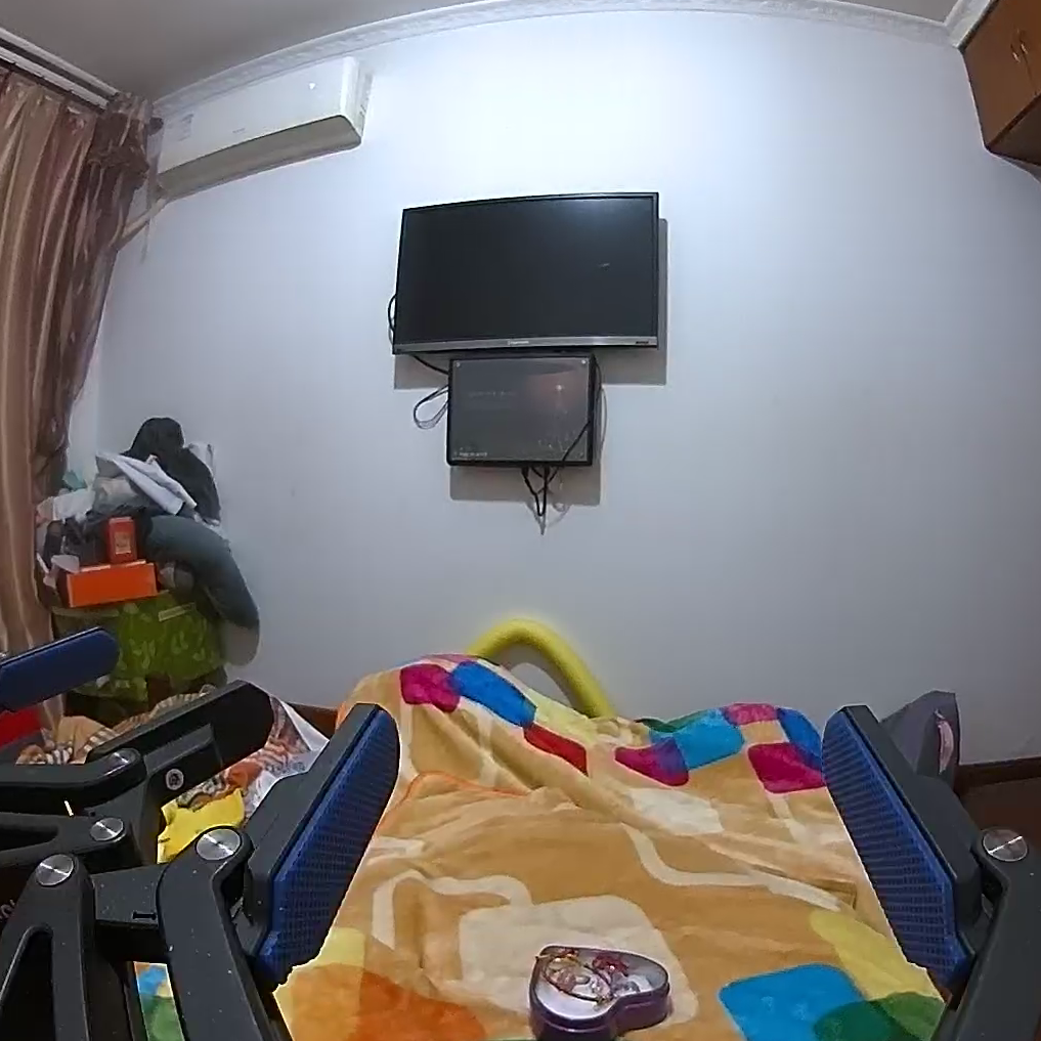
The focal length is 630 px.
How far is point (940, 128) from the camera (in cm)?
145.3
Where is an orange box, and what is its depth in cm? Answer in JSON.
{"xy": [109, 581], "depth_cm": 133.7}
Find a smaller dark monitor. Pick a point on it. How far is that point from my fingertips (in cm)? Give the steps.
Where the fingertips would meet: at (608, 725), depth: about 12.9 cm
Smaller dark monitor: at (523, 409), depth: about 161.0 cm
Ahead = object depth - fingertip depth = 161.0 - 12.9 = 148.1 cm
Right of the fingertips: about -20.7 cm
Down from the fingertips: about -40.3 cm
Distance = sqrt(ahead^2 + right^2 + down^2) = sqrt(148.1^2 + (-20.7)^2 + (-40.3)^2) = 154.9 cm
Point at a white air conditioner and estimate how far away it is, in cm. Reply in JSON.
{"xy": [262, 126], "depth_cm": 150.0}
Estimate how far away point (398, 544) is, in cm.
176.5
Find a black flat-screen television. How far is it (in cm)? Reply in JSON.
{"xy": [528, 274], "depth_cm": 156.7}
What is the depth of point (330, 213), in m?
1.664
